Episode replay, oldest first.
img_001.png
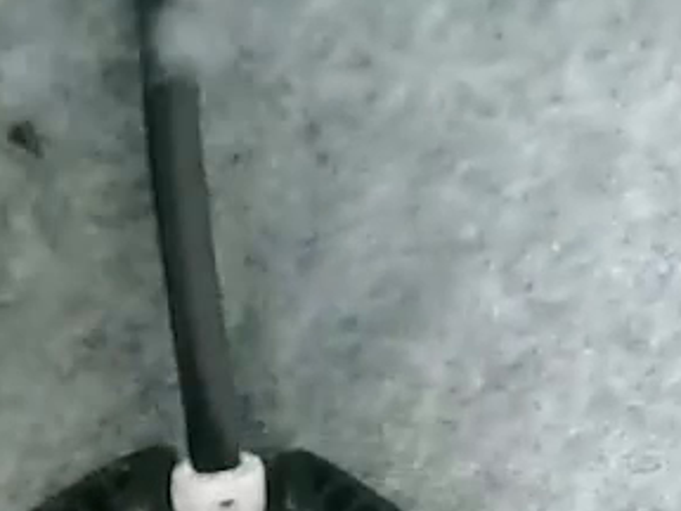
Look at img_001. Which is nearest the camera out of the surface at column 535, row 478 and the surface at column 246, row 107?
surface at column 246, row 107
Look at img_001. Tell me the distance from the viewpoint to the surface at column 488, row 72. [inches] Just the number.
4.4
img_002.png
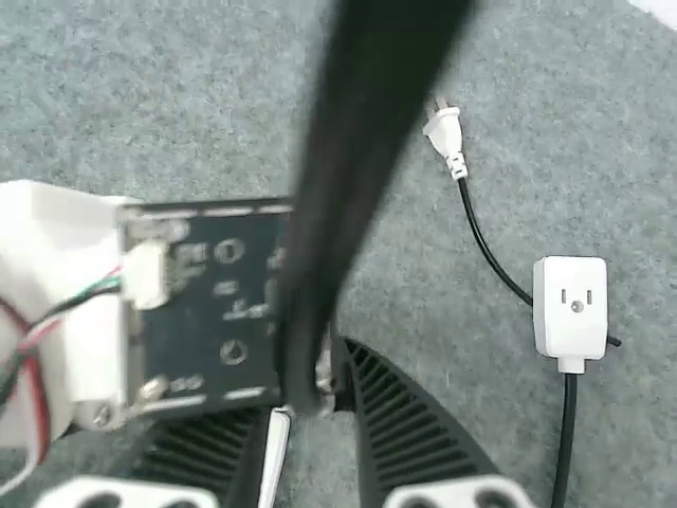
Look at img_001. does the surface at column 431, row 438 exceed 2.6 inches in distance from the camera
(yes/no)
yes
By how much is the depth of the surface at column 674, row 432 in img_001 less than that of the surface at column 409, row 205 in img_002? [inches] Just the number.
5.2
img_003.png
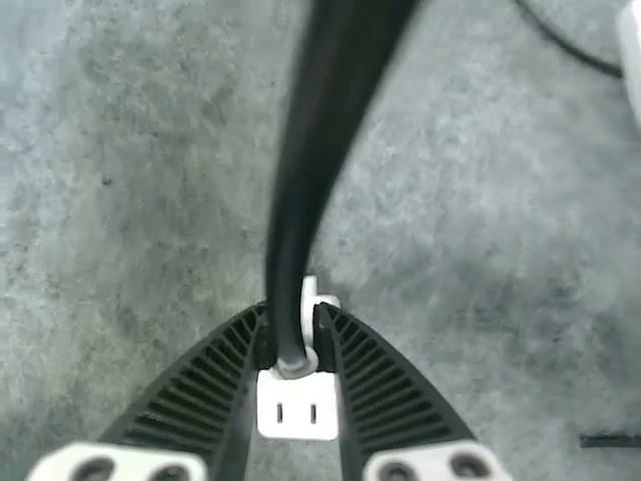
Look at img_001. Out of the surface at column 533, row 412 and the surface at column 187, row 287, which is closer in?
surface at column 187, row 287
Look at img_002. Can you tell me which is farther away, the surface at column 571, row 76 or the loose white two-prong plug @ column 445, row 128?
surface at column 571, row 76
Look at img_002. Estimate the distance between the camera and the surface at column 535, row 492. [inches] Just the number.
9.1
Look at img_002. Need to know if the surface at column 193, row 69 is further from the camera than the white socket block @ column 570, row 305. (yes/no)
yes
